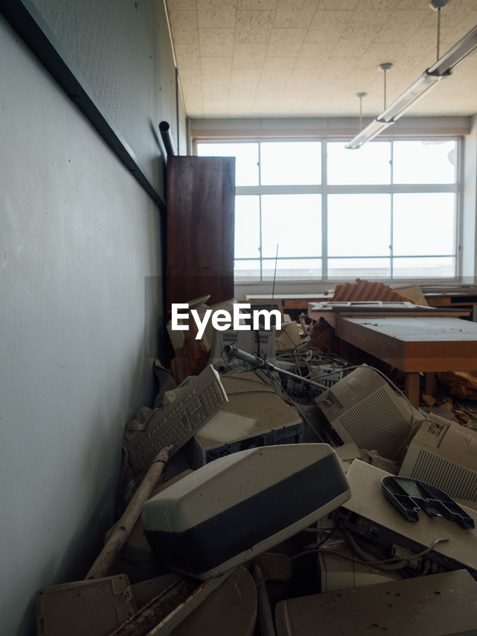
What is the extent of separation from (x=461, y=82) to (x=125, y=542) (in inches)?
253

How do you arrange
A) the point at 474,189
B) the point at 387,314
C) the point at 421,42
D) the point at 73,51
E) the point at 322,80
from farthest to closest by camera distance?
the point at 474,189 → the point at 322,80 → the point at 421,42 → the point at 387,314 → the point at 73,51

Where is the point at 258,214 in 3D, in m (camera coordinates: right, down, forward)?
(0.32, -1.68, 6.78)

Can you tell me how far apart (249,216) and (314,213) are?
1060mm

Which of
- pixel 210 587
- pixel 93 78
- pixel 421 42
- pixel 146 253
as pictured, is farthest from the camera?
pixel 421 42

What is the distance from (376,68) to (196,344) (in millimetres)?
4479

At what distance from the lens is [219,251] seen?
3.25 meters

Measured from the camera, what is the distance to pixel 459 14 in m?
3.96

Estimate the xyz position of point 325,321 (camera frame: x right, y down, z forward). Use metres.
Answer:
(0.77, 0.03, 3.71)

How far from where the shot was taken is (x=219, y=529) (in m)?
0.75

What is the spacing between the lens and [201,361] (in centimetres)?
233

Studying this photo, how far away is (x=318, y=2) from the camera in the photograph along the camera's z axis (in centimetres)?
368

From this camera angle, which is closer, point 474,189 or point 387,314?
point 387,314

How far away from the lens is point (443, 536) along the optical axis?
1038 mm

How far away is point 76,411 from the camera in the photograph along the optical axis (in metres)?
1.09

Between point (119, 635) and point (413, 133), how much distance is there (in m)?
7.59

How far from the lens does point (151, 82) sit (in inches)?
105

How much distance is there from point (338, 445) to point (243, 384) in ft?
1.55

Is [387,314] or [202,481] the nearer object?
[202,481]

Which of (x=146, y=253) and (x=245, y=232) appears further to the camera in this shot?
(x=245, y=232)

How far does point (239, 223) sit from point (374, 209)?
222 cm

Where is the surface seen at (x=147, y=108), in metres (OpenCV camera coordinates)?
(-0.53, -1.22, 2.42)

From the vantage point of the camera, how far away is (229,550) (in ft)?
2.49
